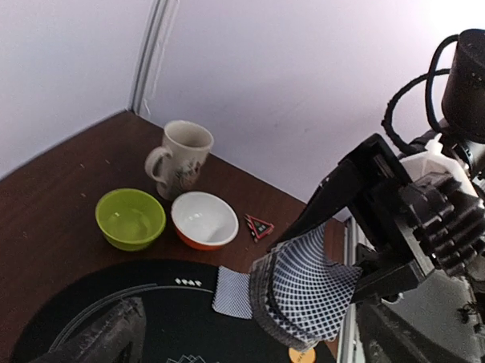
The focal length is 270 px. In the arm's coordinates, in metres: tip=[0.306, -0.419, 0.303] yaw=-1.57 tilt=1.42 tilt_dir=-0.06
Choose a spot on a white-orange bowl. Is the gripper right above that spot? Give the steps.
White-orange bowl: pixel (206, 224)
Where the gripper would land: below the image
Offset right in the image ≈ 0.006 m
Offset up in the image ≈ 0.305 m
Image right, in the arm's axes = (cos(yaw), sin(yaw)) = (cos(-1.57), sin(-1.57)) = (0.001, -1.000)
Image up, in the arm's axes = (-sin(yaw), cos(yaw)) = (1.000, 0.001)
Move = offset right * image right + offset up * image up = 0.006 * (0.001, -1.000) + 0.305 * (1.000, 0.001) = (0.305, -0.006) m
Target = tip + move = (0.306, -0.419) + (0.305, -0.006) = (0.611, -0.425) m
Distance to move = sqrt(0.305^2 + (-0.006)^2) = 0.305 m
Lined up (within 0.02 m)? 0.305 >= 0.02, so no
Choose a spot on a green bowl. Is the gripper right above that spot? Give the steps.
Green bowl: pixel (130, 216)
Where the gripper would land: below the image
Offset right in the image ≈ -0.128 m
Offset up in the image ≈ 0.268 m
Image right, in the arm's axes = (cos(yaw), sin(yaw)) = (cos(-1.57), sin(-1.57)) = (0.001, -1.000)
Image up, in the arm's axes = (-sin(yaw), cos(yaw)) = (1.000, 0.001)
Move = offset right * image right + offset up * image up = -0.128 * (0.001, -1.000) + 0.268 * (1.000, 0.001) = (0.268, 0.128) m
Target = tip + move = (0.306, -0.419) + (0.268, 0.128) = (0.574, -0.291) m
Distance to move = sqrt(0.268^2 + 0.128^2) = 0.297 m
Lined up (within 0.02 m)? 0.297 >= 0.02, so no
